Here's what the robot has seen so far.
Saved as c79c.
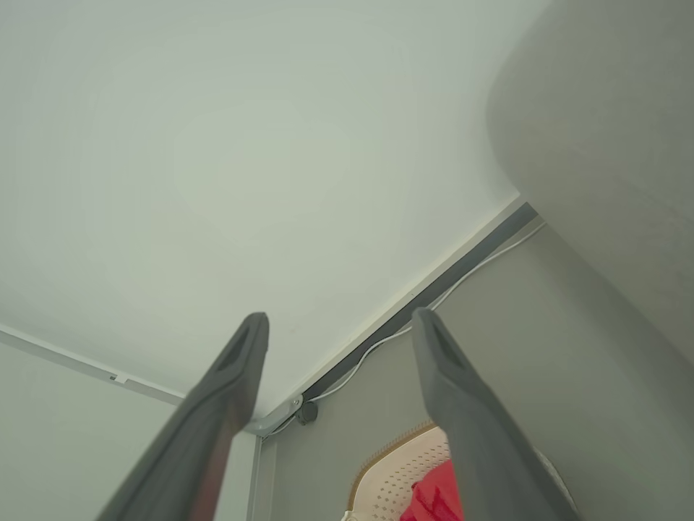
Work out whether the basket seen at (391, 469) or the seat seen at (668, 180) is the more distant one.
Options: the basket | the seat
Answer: the basket
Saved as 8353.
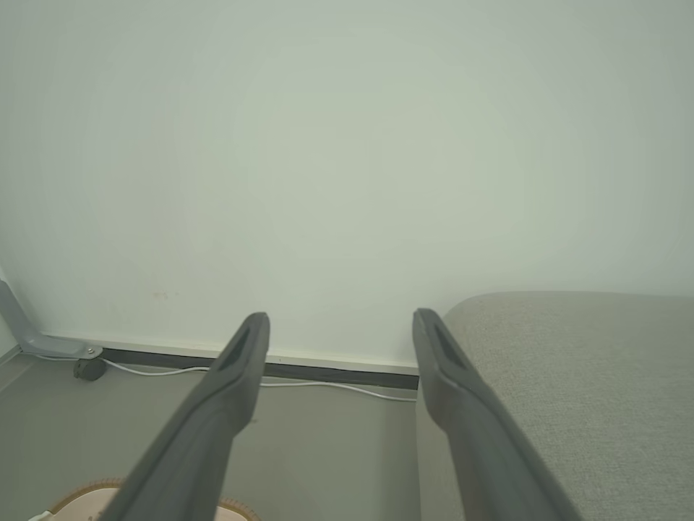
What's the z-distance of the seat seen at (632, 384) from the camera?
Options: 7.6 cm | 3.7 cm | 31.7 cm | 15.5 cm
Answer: 31.7 cm
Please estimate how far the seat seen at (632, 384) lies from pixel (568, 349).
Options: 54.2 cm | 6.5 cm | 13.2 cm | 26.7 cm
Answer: 6.5 cm
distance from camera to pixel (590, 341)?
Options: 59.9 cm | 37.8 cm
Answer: 37.8 cm
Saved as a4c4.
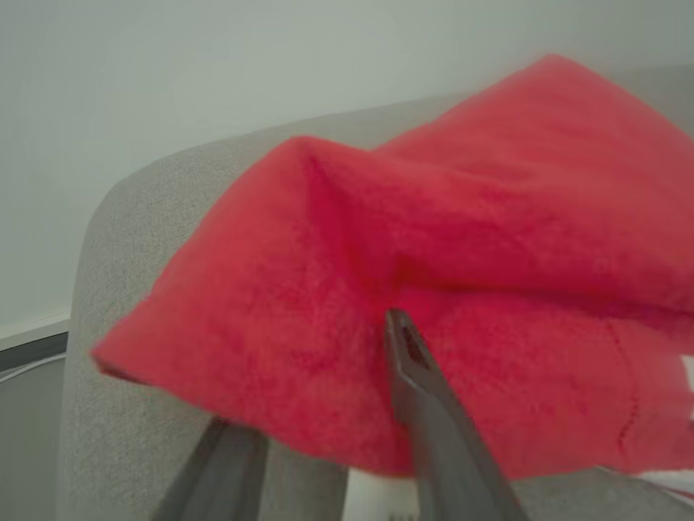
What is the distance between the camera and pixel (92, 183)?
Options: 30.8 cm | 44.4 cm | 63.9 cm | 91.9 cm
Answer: 44.4 cm
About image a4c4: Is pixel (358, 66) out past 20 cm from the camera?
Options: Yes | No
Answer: Yes
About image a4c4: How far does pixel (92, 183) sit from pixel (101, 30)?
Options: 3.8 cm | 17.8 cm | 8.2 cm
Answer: 17.8 cm
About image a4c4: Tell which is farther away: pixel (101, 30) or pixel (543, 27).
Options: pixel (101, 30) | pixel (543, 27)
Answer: pixel (543, 27)
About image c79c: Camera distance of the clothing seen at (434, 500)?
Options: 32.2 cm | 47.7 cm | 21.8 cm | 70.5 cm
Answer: 47.7 cm
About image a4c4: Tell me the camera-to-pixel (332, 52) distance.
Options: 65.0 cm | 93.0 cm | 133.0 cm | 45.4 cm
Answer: 45.4 cm
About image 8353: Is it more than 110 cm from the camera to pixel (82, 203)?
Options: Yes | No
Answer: No
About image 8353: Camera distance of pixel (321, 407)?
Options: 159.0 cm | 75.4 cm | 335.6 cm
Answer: 75.4 cm
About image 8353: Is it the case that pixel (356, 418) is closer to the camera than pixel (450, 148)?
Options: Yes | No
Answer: No
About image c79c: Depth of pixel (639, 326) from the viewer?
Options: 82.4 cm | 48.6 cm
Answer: 48.6 cm
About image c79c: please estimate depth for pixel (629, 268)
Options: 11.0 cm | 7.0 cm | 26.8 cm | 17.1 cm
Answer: 26.8 cm
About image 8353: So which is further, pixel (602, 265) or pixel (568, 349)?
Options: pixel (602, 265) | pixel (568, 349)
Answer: pixel (602, 265)
